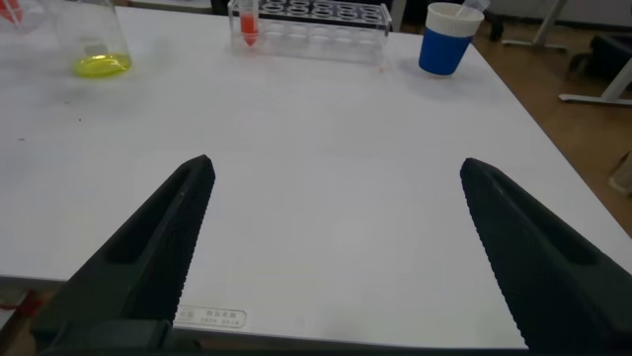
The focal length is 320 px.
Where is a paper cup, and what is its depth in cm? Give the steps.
Location: (450, 30)
Opposite edges: (424, 35), (470, 43)
Size in the image = sqrt((470 - 424)^2 + (43 - 35)^2) = 47 px
Real size: about 6.5 cm
Depth = focal length * real size / size in the image = 320 * 6.5 / 47 = 44.3 cm
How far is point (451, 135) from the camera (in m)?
0.390
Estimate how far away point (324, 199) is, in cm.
30.1
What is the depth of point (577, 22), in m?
3.119
